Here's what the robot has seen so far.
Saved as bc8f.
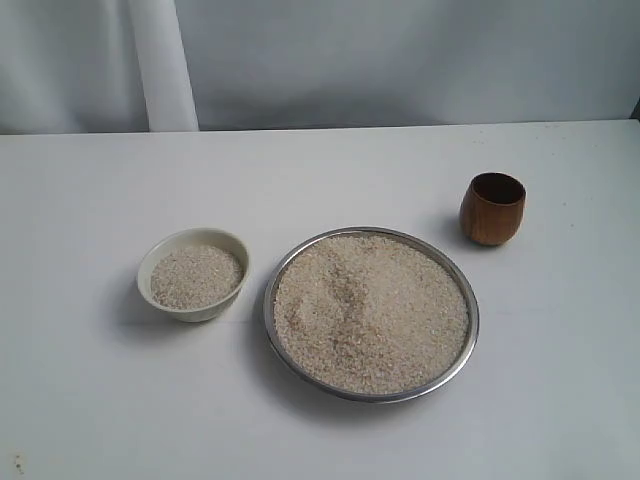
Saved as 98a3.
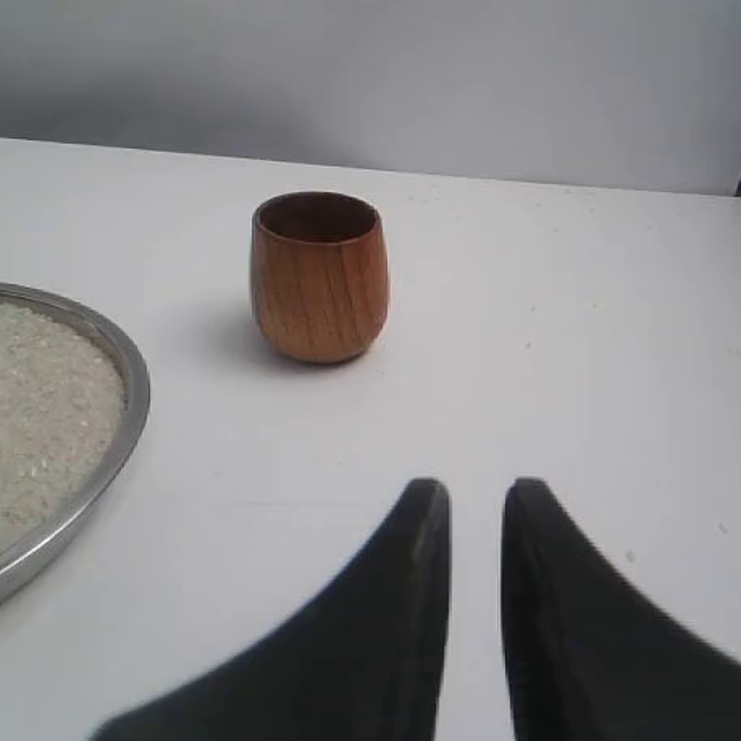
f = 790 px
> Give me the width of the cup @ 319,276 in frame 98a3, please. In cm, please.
7.3
